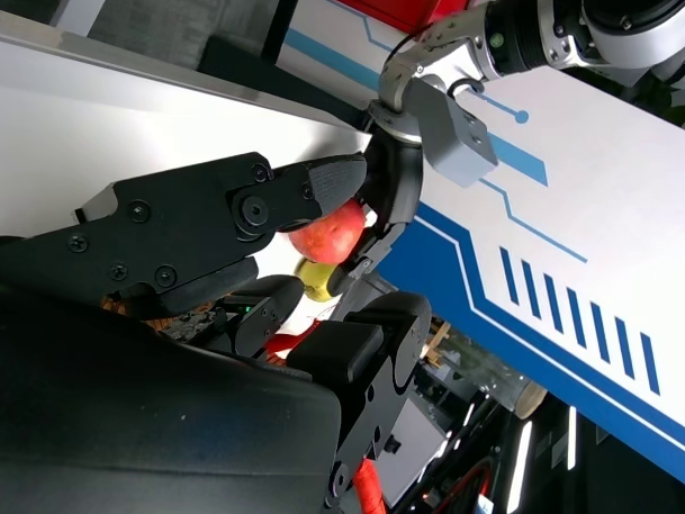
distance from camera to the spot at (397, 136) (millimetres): 396
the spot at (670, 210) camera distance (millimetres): 622
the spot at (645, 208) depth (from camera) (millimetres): 641
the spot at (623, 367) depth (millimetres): 752
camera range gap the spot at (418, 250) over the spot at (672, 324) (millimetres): 205
